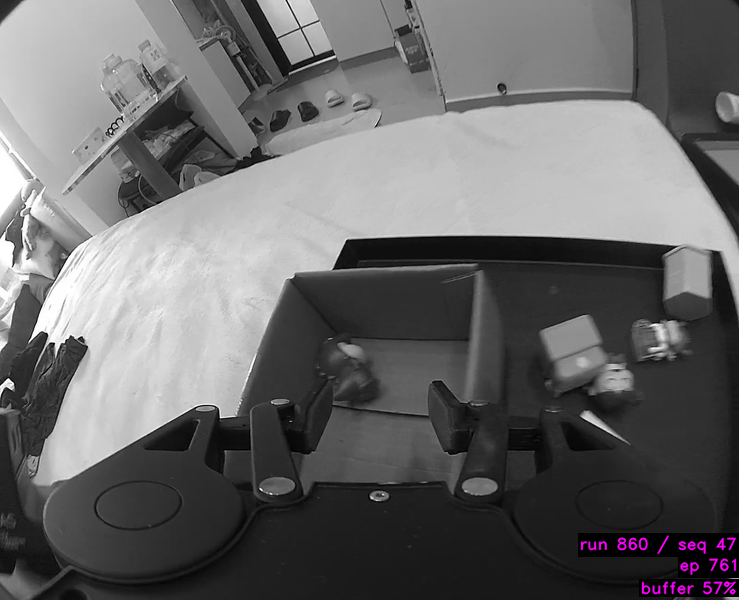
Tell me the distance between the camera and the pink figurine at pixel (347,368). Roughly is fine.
~254 millimeters.
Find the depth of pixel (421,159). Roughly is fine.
~437 millimeters.
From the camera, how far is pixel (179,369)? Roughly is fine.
~368 millimeters.
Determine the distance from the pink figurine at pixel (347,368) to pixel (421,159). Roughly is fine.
~318 millimeters.
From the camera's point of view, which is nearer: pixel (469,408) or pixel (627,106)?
Pixel (469,408).
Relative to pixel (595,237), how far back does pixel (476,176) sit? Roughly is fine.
~99 millimeters.
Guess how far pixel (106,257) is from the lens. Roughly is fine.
~697 millimeters.
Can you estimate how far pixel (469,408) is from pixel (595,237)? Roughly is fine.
~283 millimeters.
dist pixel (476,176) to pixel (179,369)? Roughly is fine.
~433 millimeters.
